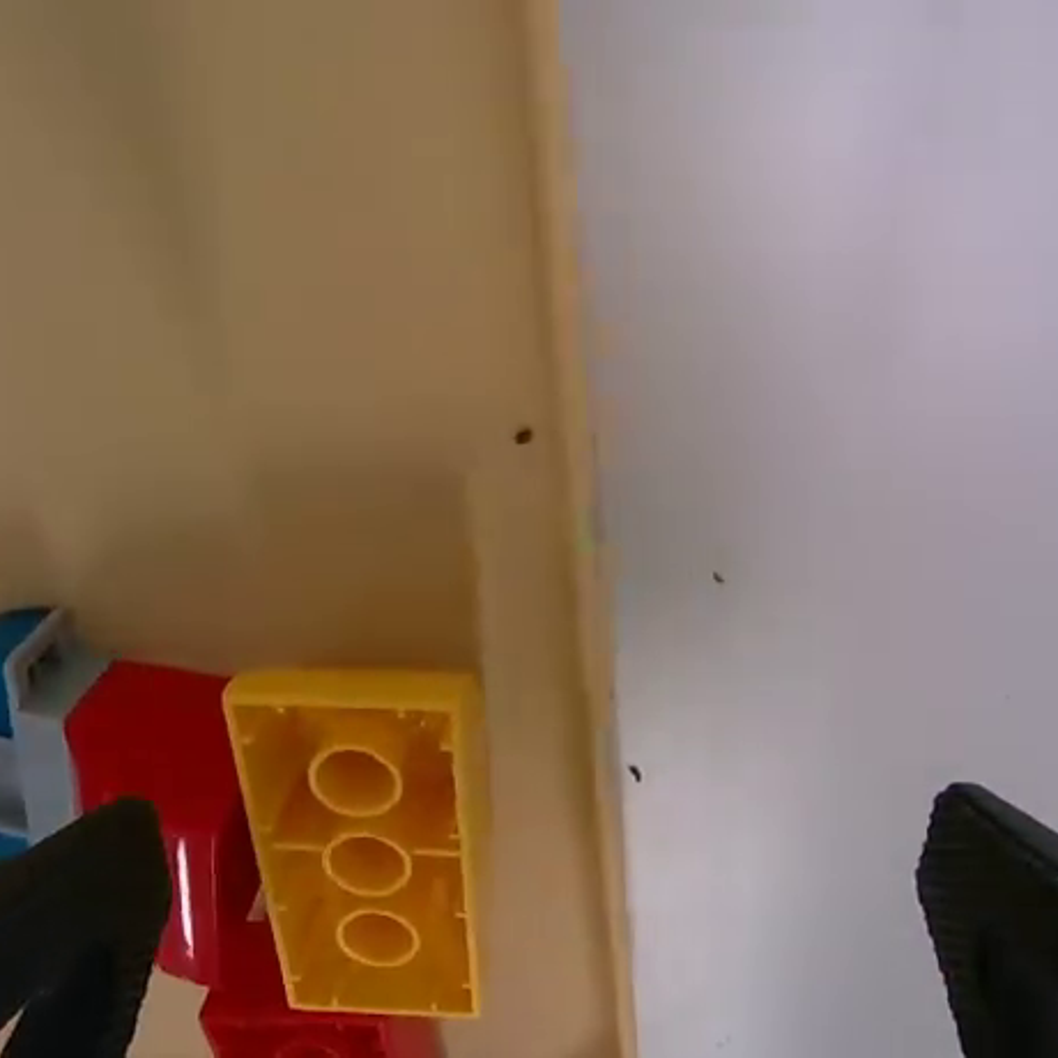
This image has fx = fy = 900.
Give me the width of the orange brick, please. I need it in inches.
1.3 inches
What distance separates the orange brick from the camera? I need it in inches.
5.4 inches
